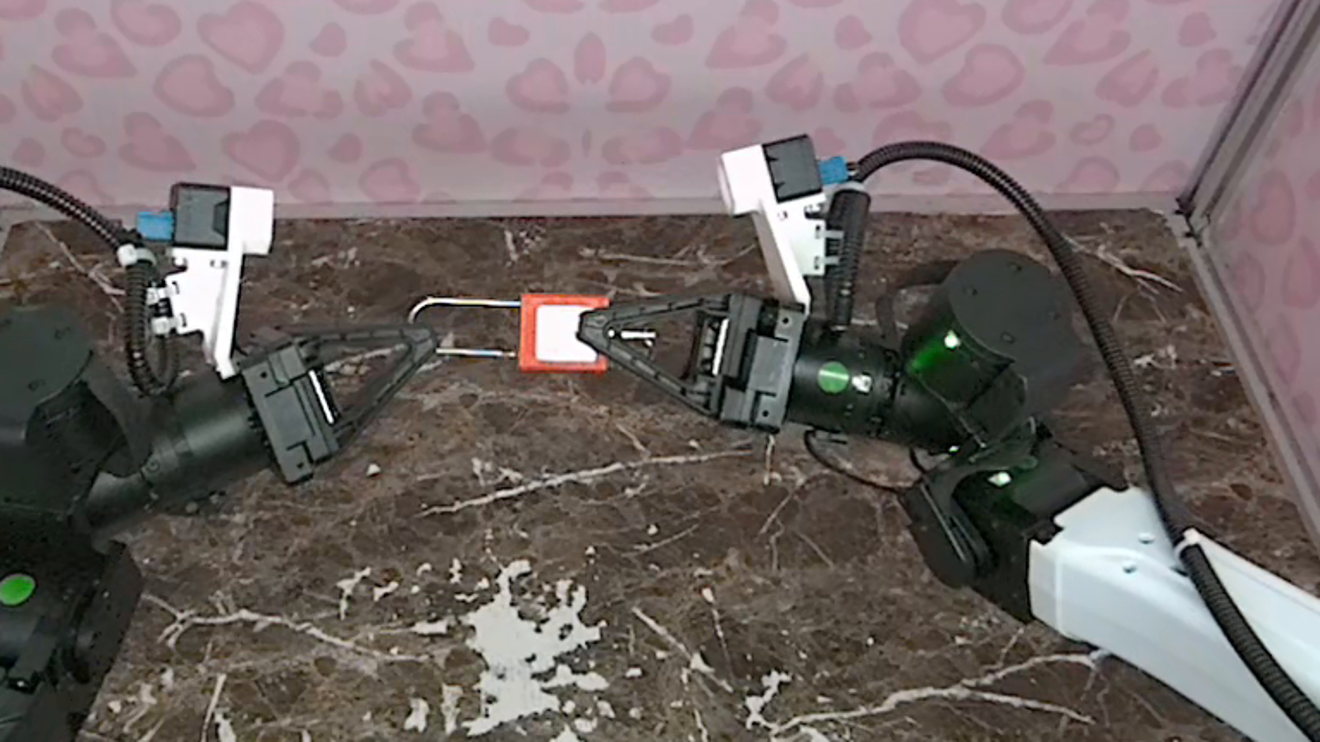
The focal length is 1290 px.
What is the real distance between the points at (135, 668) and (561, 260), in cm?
51.1
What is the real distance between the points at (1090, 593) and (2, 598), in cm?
46.9
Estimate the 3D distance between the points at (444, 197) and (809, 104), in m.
0.358
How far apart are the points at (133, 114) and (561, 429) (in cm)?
49.0
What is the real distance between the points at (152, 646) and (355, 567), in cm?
15.9
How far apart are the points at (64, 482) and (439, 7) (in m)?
0.656
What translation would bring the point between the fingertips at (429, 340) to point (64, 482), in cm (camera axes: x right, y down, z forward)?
-14.8, 5.9, -10.8
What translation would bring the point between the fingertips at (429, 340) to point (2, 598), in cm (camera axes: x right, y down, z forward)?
-16.9, 10.6, -12.0
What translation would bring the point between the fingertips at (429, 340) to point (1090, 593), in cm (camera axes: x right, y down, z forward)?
29.9, 11.1, -8.8
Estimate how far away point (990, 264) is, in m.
0.587
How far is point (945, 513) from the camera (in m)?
0.615
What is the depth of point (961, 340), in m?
0.573
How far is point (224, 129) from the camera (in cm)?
119.7
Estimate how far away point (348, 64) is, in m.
1.136
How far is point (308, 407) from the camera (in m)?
0.615
